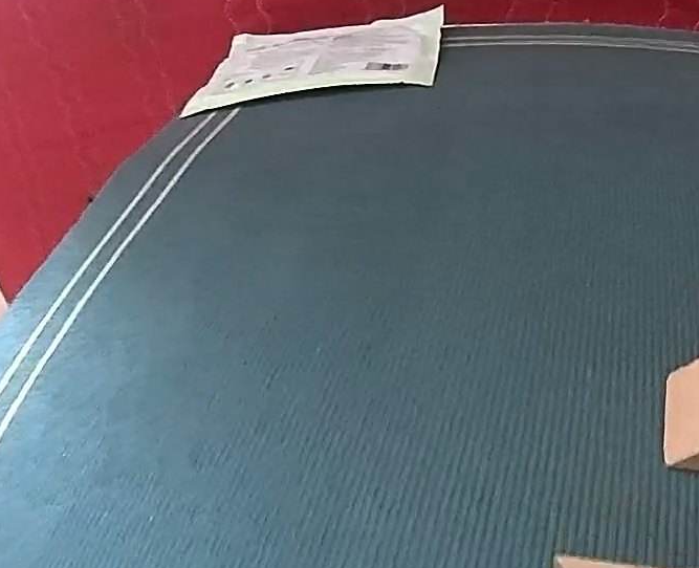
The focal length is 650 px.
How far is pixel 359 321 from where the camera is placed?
196 millimetres

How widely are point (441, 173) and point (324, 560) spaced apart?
0.538 feet

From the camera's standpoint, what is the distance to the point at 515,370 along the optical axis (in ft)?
0.55

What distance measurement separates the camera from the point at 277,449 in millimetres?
165

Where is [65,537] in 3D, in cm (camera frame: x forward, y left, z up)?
(15.8, 8.1, -6.5)

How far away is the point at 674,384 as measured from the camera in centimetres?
14.7

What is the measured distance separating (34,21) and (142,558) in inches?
20.84

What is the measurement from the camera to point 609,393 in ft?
0.51

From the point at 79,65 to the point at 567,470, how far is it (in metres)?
0.54

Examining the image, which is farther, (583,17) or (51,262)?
(583,17)

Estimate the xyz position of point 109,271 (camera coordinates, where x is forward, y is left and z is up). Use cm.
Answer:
(25.5, 9.9, 0.8)

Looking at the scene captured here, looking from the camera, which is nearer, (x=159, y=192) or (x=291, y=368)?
(x=291, y=368)

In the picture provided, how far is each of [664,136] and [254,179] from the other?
17.8cm

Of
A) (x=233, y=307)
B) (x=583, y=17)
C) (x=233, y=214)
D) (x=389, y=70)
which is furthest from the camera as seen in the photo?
(x=583, y=17)

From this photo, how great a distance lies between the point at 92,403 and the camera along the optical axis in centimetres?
19.6

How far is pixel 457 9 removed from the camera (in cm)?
40.9

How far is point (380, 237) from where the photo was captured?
22.8cm
